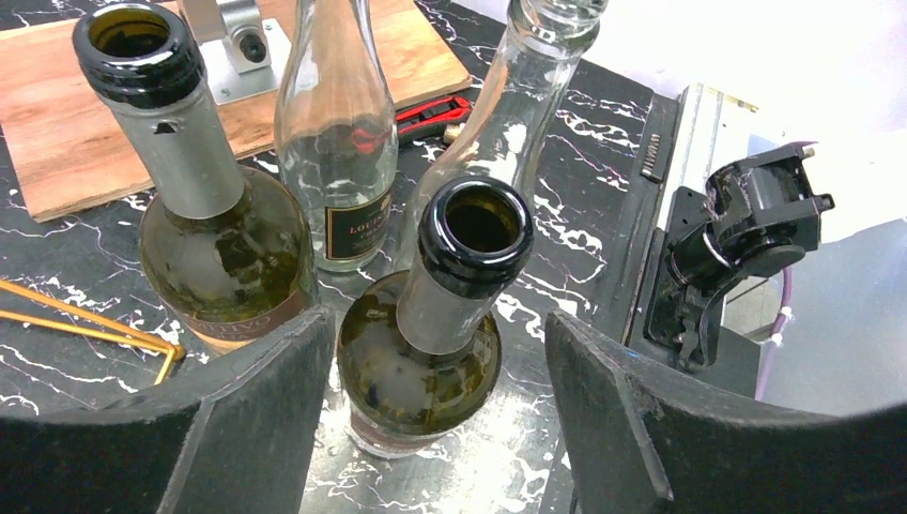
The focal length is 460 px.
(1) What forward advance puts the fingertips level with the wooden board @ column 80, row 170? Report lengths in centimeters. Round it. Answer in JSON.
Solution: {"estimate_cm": 23}
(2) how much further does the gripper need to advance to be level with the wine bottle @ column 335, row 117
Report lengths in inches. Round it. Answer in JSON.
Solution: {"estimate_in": 6}
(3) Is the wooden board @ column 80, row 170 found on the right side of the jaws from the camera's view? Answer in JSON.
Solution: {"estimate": false}
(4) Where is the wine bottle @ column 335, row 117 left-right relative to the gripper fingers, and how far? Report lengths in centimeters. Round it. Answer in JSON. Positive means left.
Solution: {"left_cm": 6}
